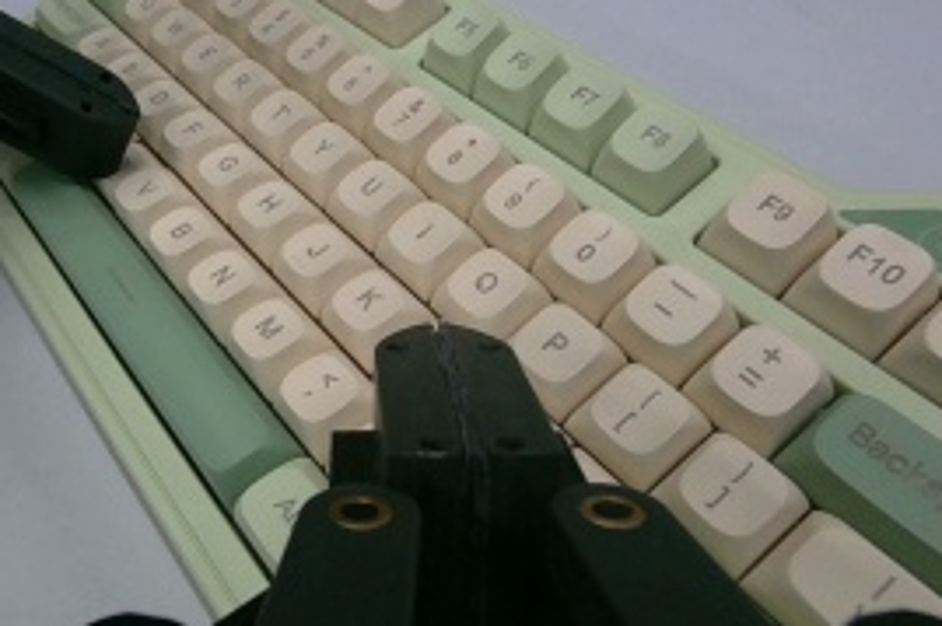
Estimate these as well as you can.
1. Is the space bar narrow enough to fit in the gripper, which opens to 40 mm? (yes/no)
yes
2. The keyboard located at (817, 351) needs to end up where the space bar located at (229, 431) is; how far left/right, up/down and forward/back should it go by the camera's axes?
104 mm left, 16 mm down and 14 mm forward
